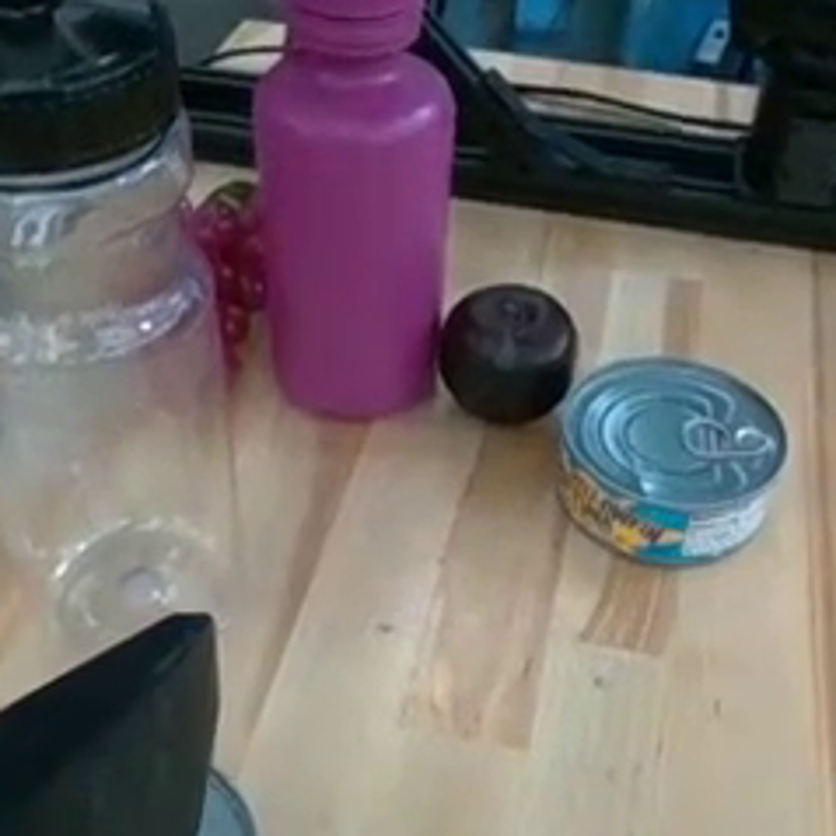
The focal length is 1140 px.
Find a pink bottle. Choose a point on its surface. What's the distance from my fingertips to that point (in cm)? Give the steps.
Where the fingertips would meet: pixel (563, 668), depth ~ 10.9 cm
Pink bottle: pixel (355, 103), depth ~ 38.9 cm
Ahead = object depth - fingertip depth = 38.9 - 10.9 = 28.0 cm
Right of the fingertips ~ -4.4 cm
Down from the fingertips ~ -14.5 cm
Total distance = sqrt(ahead**2 + right**2 + down**2) = sqrt(28.0**2 + (-4.4)**2 + (-14.5)**2) = 31.8 cm
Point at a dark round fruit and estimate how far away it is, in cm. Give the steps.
Location: (508, 330)
Edge pixels: (495, 422), (518, 288)
Size in pixels = sqrt((518 - 495)**2 + (422 - 288)**2) = 136 px
Actual size ~ 5.5 cm
Distance from the camera = focal length * actual size / size in pixels = 1140 * 5.5 / 136 = 46.1 cm
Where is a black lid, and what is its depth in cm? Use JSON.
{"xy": [26, 61], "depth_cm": 24.7}
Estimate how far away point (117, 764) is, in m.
0.08
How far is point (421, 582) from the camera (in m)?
0.41
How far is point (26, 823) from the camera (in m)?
0.07
